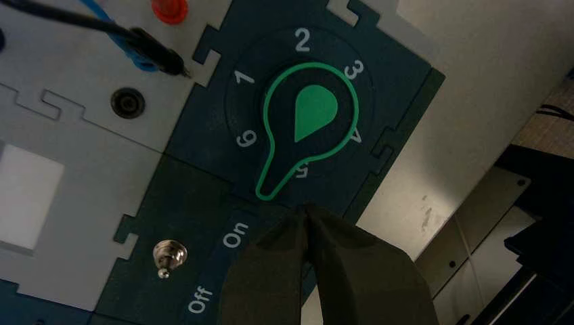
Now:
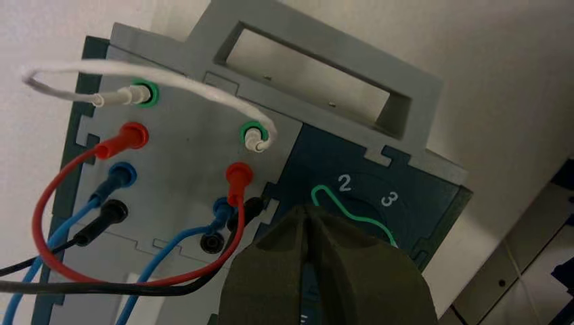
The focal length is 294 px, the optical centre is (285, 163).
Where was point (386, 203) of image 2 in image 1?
[350, 75]
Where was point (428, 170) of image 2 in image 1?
[398, 39]
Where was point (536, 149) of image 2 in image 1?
[495, 95]
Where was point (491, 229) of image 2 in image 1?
[450, 184]
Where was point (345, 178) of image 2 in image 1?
[303, 34]
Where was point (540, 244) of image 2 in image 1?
[489, 222]
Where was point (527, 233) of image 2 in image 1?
[477, 212]
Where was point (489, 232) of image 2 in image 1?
[448, 188]
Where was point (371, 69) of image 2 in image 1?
out of view
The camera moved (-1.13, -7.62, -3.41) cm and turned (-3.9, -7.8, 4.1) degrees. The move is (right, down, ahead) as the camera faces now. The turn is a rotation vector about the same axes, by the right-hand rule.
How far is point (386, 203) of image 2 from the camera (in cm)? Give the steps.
Same point in image 1: (350, 75)
Lens distortion: small
Corrected for the turn = (350, 75) rotated by (3.9, 7.8, -4.1) degrees = (388, 42)
Parallax in y = 42 - 203 = -161 px
Pixels from centre = 42 - 163 = -121 px
Depth = (focal length × move down - pixels from centre × move ahead) / parallax = (294 × (-7.62) - (-121) × (-3.41)) / (-161) = (-2240.28 - 412.61) / (-161) = -2652.89 / (-161) = 16.5 cm
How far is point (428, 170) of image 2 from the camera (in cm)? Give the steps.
Same point in image 1: (398, 39)
Lens distortion: small
Corrected for the turn = (398, 39) rotated by (3.9, 7.8, -4.1) degrees = (441, -5)
Parallax in y = -5 - 170 = -175 px
Pixels from centre = -5 - 163 = -168 px
Depth = (focal length × move down - pixels from centre × move ahead) / parallax = (294 × (-7.62) - (-168) × (-3.41)) / (-175) = (-2240.28 - 572.88) / (-175) = -2813.16 / (-175) = 16.1 cm
